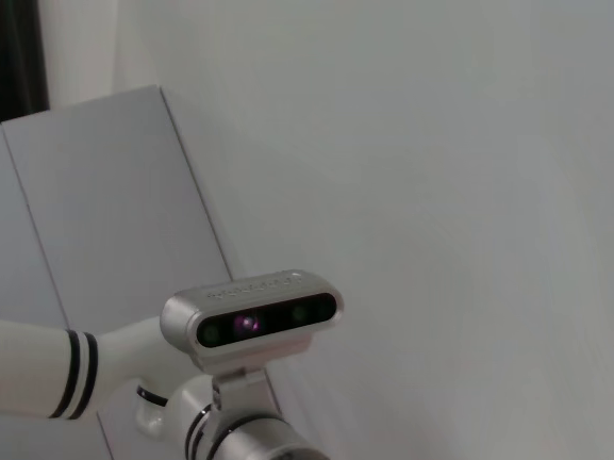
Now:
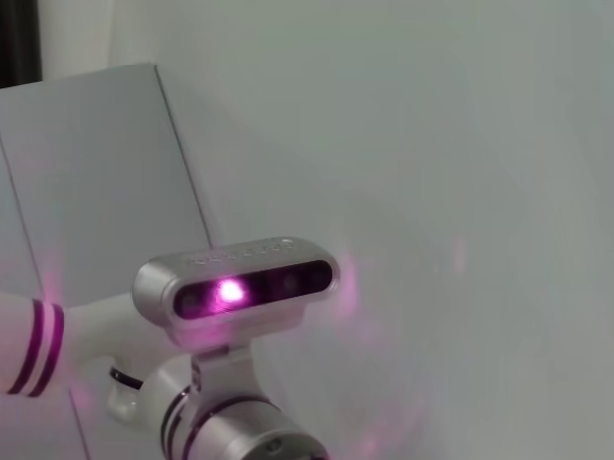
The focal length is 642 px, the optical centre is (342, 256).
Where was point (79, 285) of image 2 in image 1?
[98, 305]
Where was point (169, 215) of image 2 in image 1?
[181, 233]
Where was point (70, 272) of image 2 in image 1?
[90, 293]
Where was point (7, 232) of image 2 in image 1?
[27, 258]
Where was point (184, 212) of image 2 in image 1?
[195, 229]
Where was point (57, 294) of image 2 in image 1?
[79, 315]
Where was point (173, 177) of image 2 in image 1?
[183, 195]
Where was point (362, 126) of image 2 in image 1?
[361, 142]
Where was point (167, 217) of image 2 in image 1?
[179, 235]
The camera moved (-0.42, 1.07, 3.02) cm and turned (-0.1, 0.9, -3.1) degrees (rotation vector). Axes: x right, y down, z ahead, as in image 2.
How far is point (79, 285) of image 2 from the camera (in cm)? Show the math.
Match in image 1: (98, 305)
Lens distortion: small
Corrected for the turn = (98, 305) rotated by (0.1, -0.9, 3.1) degrees = (84, 291)
Disparity in y = 291 - 285 = 6 px, too small to triangulate
Depth ≈ 98.7 cm
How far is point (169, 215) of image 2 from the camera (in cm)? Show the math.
Match in image 1: (181, 233)
Lens distortion: small
Corrected for the turn = (181, 233) rotated by (0.1, -0.9, 3.1) degrees = (172, 223)
Disparity in y = 223 - 215 = 8 px, too small to triangulate
Depth ≈ 104.1 cm
